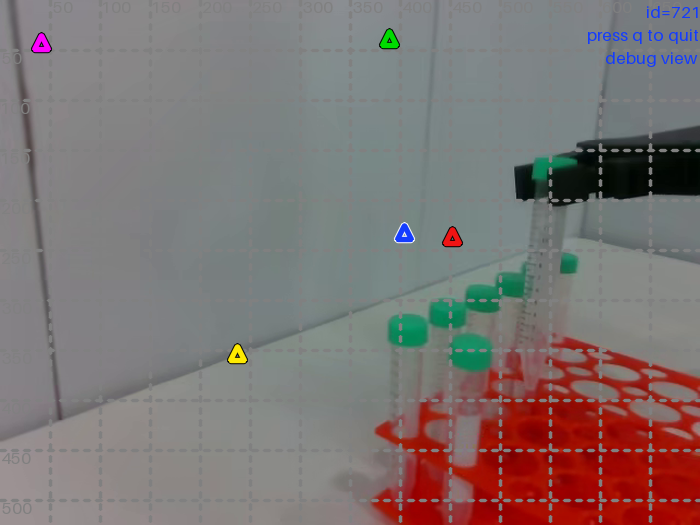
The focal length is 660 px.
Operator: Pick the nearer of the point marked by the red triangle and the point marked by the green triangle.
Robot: The point marked by the green triangle
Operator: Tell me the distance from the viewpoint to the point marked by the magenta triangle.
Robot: Approximately 39.5 cm
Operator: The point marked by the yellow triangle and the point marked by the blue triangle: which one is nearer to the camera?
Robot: The point marked by the yellow triangle
